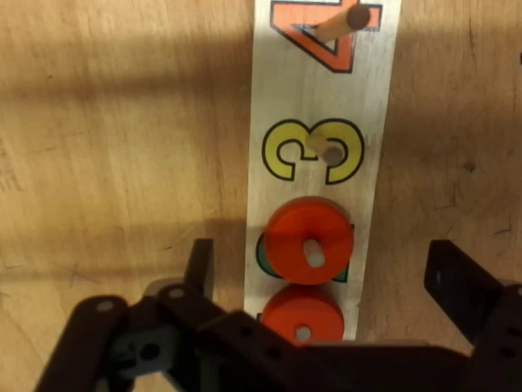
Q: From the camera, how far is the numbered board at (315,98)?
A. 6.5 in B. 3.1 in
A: A
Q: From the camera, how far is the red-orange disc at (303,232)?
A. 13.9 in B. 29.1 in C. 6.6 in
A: C
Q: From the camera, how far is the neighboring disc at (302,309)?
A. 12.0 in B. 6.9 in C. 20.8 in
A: B
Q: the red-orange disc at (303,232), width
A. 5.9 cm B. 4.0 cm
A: B
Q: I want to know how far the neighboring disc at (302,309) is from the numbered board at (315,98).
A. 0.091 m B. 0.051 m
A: A
